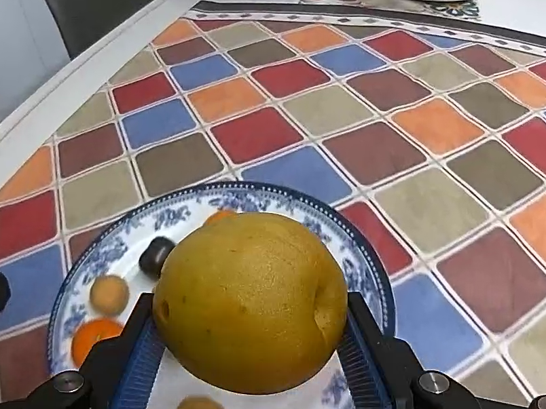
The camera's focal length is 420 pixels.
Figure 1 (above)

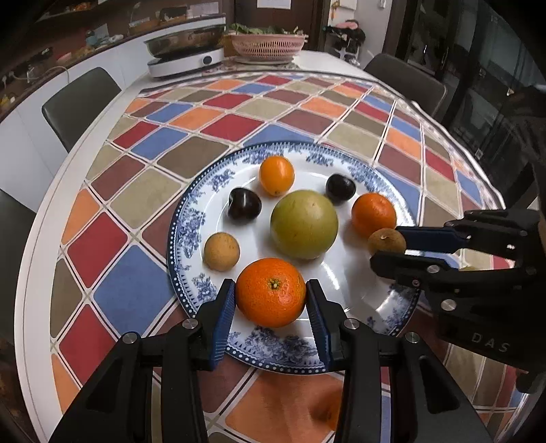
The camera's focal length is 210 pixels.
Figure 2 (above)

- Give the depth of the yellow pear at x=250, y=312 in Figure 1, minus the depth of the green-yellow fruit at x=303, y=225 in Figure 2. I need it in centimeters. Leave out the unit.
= -3.8
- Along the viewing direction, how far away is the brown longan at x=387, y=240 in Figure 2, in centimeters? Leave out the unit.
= 12.4
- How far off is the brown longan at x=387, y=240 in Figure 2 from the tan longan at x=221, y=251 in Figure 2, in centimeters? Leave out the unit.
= 11.1
